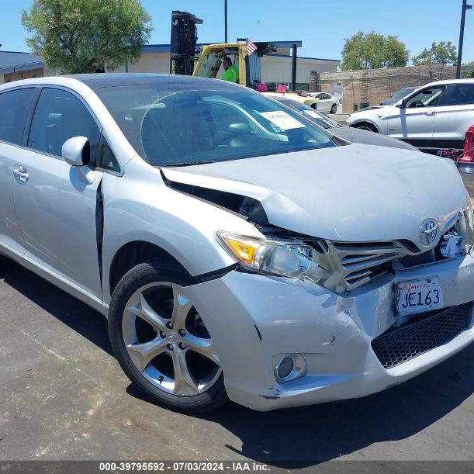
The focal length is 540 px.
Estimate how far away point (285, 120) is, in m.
3.98
